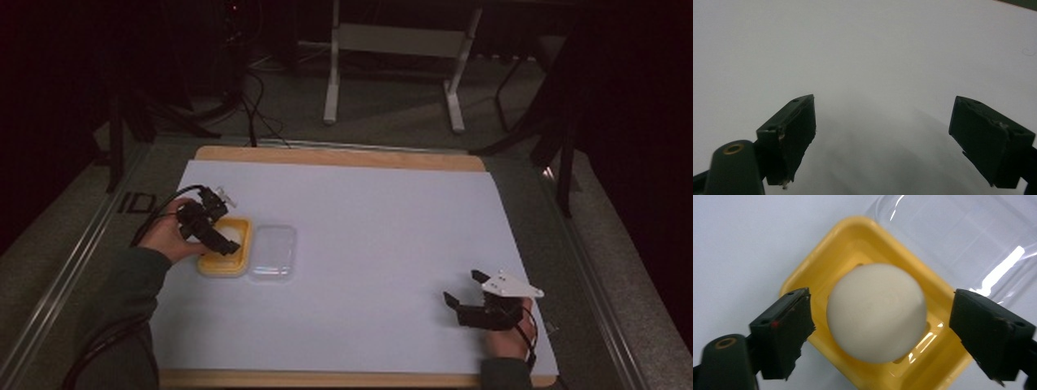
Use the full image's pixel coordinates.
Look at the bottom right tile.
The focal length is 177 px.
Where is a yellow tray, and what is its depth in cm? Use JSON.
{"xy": [855, 239], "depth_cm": 14.7}
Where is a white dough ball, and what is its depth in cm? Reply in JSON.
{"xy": [876, 312], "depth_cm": 10.1}
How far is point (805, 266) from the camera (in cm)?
13.3
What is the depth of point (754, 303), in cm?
16.7
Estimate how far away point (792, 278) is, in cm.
13.3
